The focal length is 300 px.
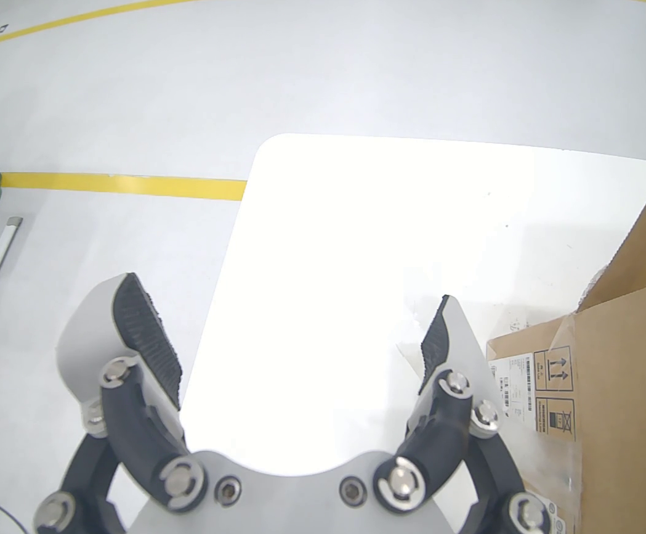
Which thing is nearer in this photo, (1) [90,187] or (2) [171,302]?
(2) [171,302]

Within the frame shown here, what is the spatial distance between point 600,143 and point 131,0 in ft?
9.301

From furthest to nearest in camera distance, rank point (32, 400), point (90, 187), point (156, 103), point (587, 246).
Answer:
point (156, 103), point (90, 187), point (32, 400), point (587, 246)

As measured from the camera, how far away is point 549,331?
0.810 feet

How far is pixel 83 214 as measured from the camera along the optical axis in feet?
4.079

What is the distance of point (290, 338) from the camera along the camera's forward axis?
39.0 centimetres

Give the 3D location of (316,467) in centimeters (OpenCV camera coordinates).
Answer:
(-0.6, 23.7, 33.2)

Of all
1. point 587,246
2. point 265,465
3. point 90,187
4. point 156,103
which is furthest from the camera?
point 156,103

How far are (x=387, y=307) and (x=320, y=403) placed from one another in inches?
5.93

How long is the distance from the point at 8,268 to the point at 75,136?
761 mm

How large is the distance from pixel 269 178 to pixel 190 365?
31.10 inches

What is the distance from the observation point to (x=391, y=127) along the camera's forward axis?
50.83 inches

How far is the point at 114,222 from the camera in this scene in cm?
121.3

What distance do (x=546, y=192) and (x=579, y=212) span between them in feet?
0.165

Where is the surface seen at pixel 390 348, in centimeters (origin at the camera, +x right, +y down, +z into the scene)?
(8.5, 10.4, 37.8)

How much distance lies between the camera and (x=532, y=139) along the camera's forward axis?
1226 millimetres

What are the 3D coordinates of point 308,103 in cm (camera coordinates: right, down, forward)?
(-6.5, -74.8, 137.3)

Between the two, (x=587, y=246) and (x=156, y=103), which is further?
(x=156, y=103)

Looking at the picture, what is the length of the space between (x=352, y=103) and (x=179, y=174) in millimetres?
837

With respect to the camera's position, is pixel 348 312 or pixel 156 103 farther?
pixel 156 103

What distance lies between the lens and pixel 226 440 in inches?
13.67

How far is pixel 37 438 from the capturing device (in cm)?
90.6

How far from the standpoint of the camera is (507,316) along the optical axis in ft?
1.253
